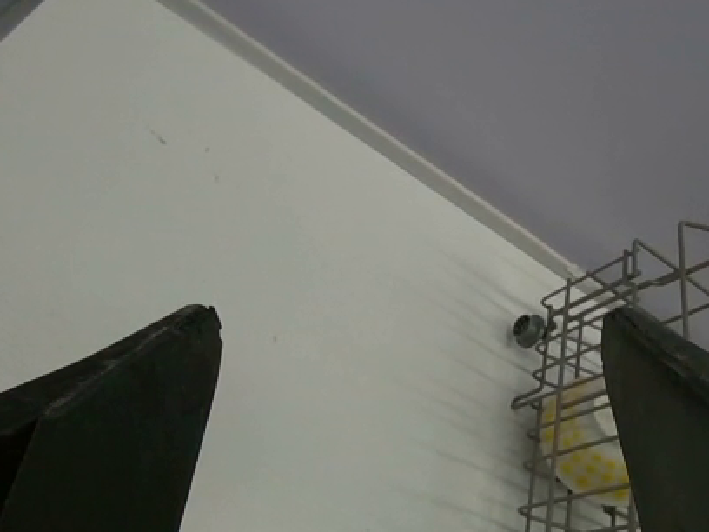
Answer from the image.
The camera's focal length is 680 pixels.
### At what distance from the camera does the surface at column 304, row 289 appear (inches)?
I'd say 22.7 inches.

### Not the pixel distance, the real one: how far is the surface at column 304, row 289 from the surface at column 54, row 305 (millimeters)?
187 millimeters

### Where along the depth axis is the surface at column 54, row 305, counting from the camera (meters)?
Depth: 0.471 meters.

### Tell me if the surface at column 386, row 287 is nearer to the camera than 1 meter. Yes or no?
Yes.

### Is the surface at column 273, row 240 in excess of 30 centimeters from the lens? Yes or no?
Yes.

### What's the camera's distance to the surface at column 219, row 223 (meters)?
0.562 meters.

